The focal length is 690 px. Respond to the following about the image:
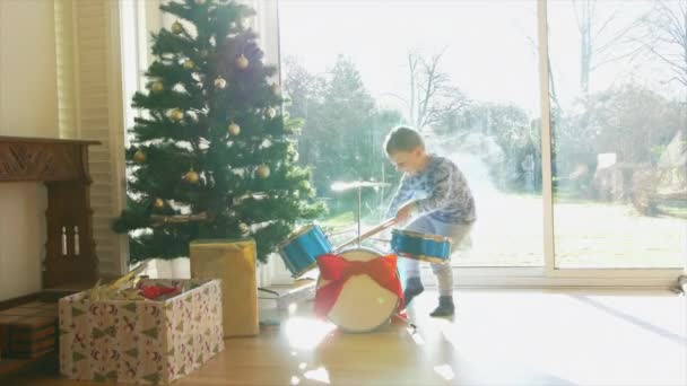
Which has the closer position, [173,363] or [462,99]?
[173,363]

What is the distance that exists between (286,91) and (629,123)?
1913 millimetres

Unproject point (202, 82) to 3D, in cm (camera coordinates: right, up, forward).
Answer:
(-63, 49, 308)

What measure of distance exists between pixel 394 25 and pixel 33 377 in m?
2.61

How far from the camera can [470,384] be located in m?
2.21

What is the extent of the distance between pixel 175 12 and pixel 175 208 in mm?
973

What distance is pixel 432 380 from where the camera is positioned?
7.39 feet

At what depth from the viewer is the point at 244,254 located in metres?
2.83

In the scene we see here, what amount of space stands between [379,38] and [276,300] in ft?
5.26

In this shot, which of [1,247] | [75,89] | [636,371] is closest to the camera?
[636,371]

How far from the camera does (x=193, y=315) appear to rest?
8.11ft

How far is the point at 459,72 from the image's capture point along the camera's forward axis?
388 centimetres

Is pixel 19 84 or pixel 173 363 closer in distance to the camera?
pixel 173 363

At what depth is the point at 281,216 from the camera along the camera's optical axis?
312 cm

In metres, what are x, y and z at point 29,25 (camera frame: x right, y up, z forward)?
(-1.37, 0.73, 3.02)

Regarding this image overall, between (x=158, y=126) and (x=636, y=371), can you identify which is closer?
(x=636, y=371)

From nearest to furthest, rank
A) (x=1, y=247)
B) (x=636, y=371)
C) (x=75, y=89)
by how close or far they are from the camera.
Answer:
(x=636, y=371)
(x=1, y=247)
(x=75, y=89)

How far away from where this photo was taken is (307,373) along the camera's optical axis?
94.1 inches

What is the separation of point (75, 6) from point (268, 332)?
1.82m

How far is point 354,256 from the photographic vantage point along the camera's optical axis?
114 inches

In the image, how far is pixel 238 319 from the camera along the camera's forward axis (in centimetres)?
286

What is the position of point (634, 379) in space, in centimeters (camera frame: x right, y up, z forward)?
(93, -60, 220)

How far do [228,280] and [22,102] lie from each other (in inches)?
46.4
